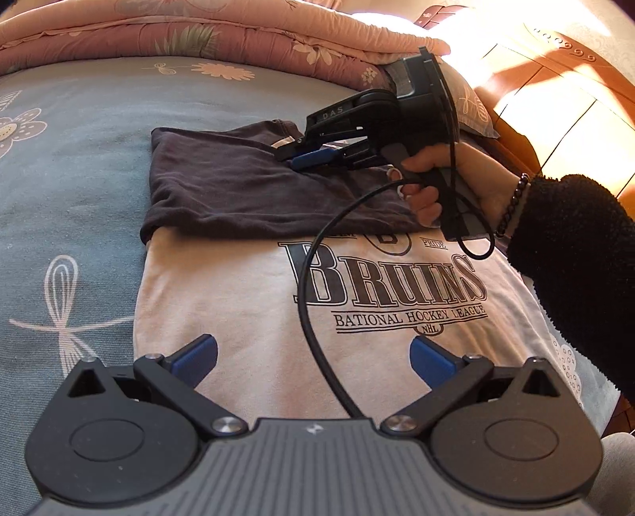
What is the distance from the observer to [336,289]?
22.5 centimetres

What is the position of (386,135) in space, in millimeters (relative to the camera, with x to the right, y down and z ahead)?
(62, -115, 233)

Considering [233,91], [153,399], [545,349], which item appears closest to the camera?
[153,399]

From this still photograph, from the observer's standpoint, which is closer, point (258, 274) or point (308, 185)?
point (258, 274)

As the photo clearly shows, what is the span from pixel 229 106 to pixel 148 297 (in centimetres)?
36.3

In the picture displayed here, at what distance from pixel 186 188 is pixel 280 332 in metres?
0.151

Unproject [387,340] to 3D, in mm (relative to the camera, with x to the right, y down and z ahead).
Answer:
(53, 53, 208)

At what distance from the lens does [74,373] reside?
6.6 centimetres

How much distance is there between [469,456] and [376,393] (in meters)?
0.139

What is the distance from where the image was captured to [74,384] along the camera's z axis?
0.062 m

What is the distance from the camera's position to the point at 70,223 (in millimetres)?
176

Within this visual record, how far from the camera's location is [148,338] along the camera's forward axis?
5.68 inches

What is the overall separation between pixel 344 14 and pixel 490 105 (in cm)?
62.7

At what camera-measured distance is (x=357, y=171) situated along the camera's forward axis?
0.359 metres

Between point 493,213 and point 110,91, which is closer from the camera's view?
point 493,213

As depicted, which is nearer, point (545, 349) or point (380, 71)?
point (545, 349)

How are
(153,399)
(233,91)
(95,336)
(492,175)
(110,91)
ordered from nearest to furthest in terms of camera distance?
(153,399) < (95,336) < (492,175) < (110,91) < (233,91)

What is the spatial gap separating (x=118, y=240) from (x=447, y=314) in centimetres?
28.4

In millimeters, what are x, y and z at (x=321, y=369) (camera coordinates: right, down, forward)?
(4, 63, 176)

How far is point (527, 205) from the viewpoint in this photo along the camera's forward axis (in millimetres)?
195

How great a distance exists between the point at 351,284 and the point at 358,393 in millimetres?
88

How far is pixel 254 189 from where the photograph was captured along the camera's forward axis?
0.275m

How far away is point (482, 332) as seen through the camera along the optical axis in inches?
9.83
